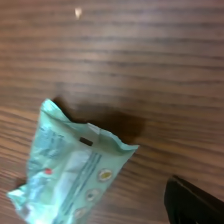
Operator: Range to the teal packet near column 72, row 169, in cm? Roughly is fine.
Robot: 13
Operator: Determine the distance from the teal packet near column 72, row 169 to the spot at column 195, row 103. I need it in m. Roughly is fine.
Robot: 0.11
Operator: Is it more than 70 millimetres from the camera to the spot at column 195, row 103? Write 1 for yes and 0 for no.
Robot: 1
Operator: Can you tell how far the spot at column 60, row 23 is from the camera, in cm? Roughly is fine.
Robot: 16
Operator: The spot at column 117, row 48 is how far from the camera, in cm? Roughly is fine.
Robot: 16
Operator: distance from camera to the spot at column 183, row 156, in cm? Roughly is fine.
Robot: 18
